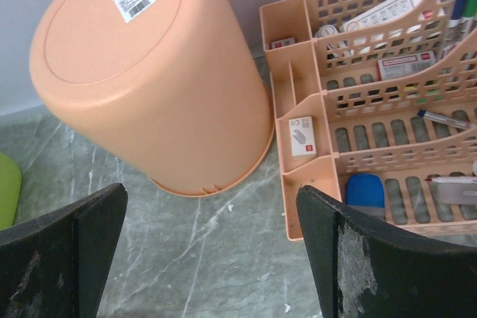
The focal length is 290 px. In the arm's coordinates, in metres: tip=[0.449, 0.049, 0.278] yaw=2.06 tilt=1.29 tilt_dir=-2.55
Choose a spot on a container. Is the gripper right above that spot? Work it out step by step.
Container: pixel (148, 80)
Going straight down, the gripper lands at: (281, 246)
Error right in the picture ~ -0.063 m
Error up in the picture ~ 0.103 m
Picture right, in the arm's axes = (cos(yaw), sin(yaw)) = (cos(2.06), sin(2.06)) = (-0.470, 0.883)
Picture up, in the arm's axes = (-sin(yaw), cos(yaw)) = (-0.883, -0.470)
Move = error right * picture right + error up * picture up = -0.063 * (-0.470, 0.883) + 0.103 * (-0.883, -0.470) = (-0.061, -0.104) m
Target = tip + move = (0.449, 0.049) + (-0.061, -0.104) = (0.388, -0.055) m
Distance to move = sqrt((-0.061)**2 + (-0.104)**2) = 0.121 m
Lined up (within 0.02 m)? 0.121 >= 0.02, so no
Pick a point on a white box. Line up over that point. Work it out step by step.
White box: pixel (302, 139)
Going straight down, the gripper lands at: (281, 246)
Error right in the picture ~ 0.043 m
Error up in the picture ~ 0.128 m
Picture right, in the arm's axes = (cos(yaw), sin(yaw)) = (cos(2.06), sin(2.06)) = (-0.470, 0.883)
Picture up, in the arm's axes = (-sin(yaw), cos(yaw)) = (-0.883, -0.470)
Move = error right * picture right + error up * picture up = 0.043 * (-0.470, 0.883) + 0.128 * (-0.883, -0.470) = (-0.133, -0.022) m
Target = tip + move = (0.449, 0.049) + (-0.133, -0.022) = (0.316, 0.027) m
Distance to move = sqrt((-0.133)**2 + (-0.022)**2) = 0.135 m
Already lined up (within 0.02 m)? 0.135 >= 0.02, so no
